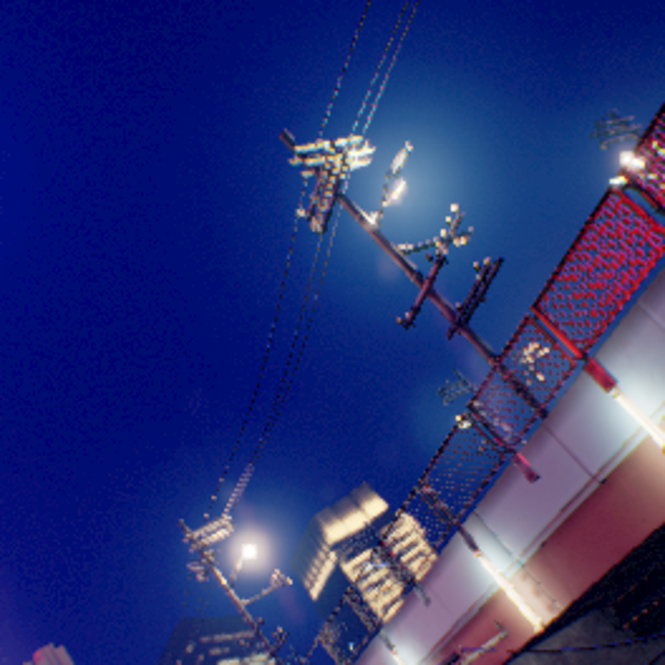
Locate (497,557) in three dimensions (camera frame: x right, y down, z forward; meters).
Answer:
(3.28, 4.53, 15.24)

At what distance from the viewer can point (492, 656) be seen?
635 inches

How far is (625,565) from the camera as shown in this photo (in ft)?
50.6

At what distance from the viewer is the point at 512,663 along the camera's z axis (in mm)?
15995

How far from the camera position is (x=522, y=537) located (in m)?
14.6

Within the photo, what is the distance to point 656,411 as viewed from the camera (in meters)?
11.9

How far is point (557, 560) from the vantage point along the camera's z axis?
14082 mm

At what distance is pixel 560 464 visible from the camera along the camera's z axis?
1348 centimetres

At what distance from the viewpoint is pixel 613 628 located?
17358mm

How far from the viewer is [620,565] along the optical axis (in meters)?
15.4
